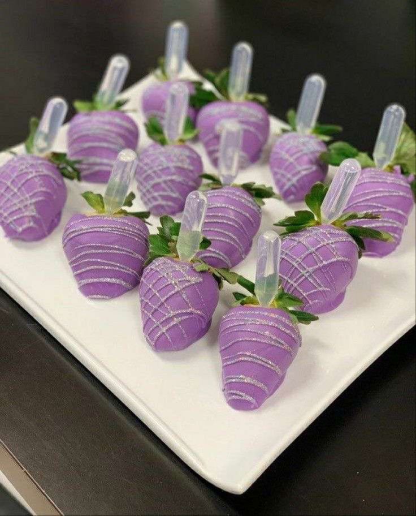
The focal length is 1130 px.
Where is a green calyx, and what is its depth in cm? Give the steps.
Pixel: (339, 223)
Endpoints: (280, 220), (390, 235)
Size in pixels = √((390 − 280)² + (235 − 220)²) = 111 px
Actual size ≈ 5.7 cm
Distance = focal length × actual size ÷ size in pixels = 1130 × 5.7 ÷ 111 = 58.0 cm
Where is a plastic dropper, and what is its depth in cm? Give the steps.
Pixel: (267, 267)
Endpoints: (264, 306), (270, 231)
Size in pixels = √((270 − 264)² + (306 − 231)²) = 75 px
Actual size ≈ 3.5 cm
Distance = focal length × actual size ÷ size in pixels = 1130 × 3.5 ÷ 75 = 52.7 cm
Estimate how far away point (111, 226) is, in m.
0.57
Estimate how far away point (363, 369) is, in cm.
55.8
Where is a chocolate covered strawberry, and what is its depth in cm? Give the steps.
Pixel: (259, 332)
Endpoints: (246, 409), (276, 234)
Size in pixels = √((276 − 246)² + (409 − 234)²) = 178 px
Actual size ≈ 8.3 cm
Distance = focal length × actual size ÷ size in pixels = 1130 × 8.3 ÷ 178 = 52.7 cm
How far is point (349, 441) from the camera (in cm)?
54.3
